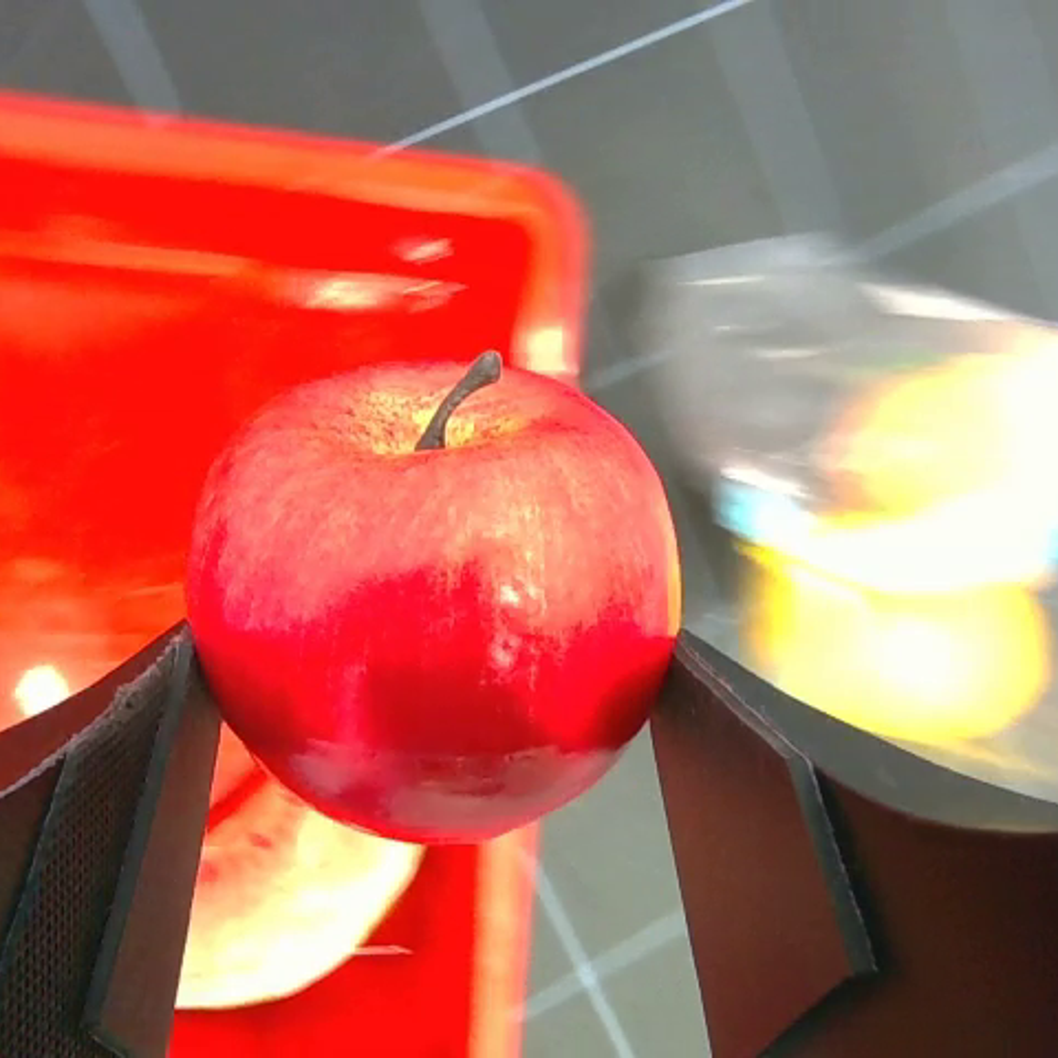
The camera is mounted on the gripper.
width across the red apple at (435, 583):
7.0 centimetres
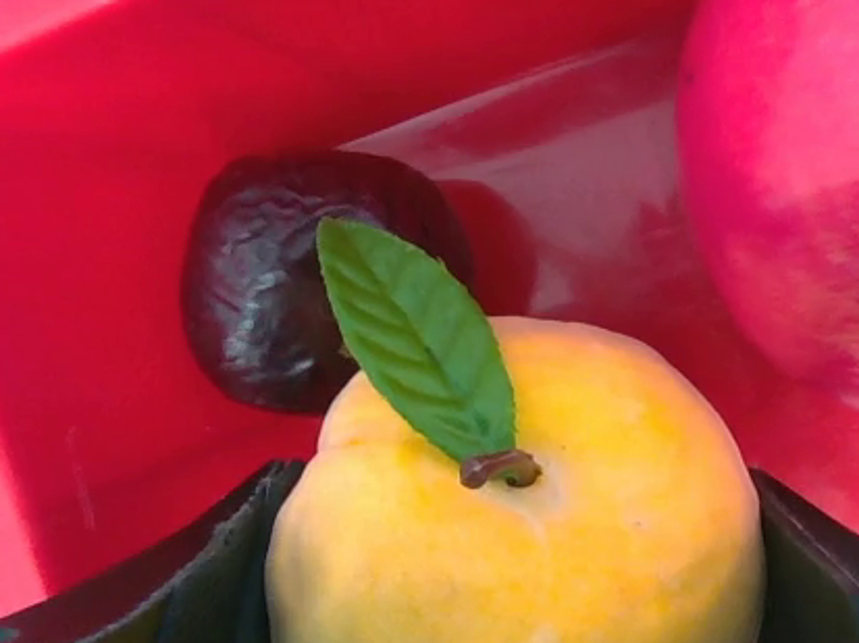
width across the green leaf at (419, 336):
1.6 centimetres
